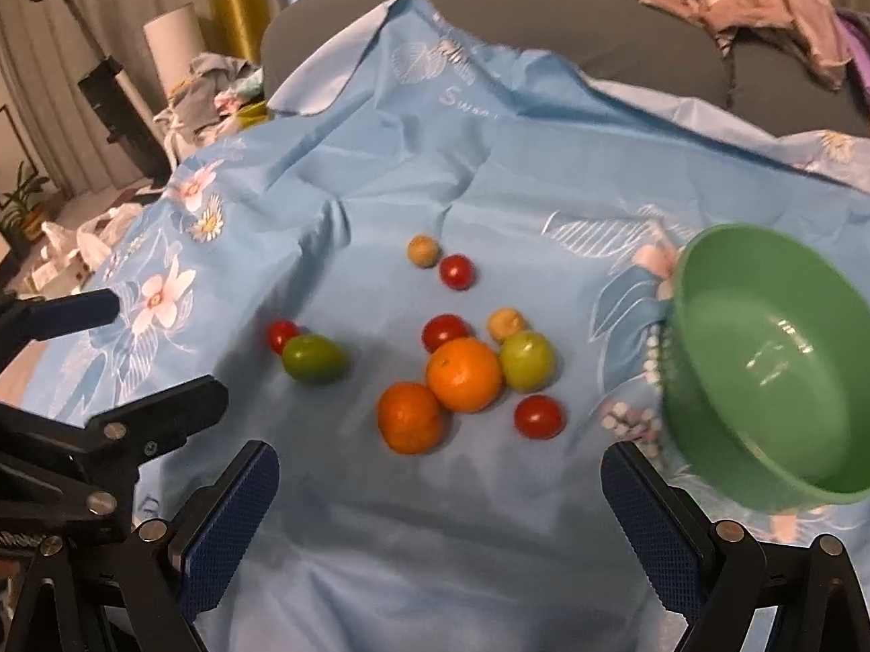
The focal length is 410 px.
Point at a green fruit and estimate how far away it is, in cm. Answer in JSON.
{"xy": [527, 361], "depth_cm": 24.3}
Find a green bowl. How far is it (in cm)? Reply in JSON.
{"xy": [712, 405], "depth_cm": 16.1}
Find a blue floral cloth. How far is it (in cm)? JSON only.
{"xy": [443, 573], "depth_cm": 17.3}
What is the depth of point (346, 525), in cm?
20.7
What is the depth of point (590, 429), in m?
0.228
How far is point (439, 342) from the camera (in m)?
0.273
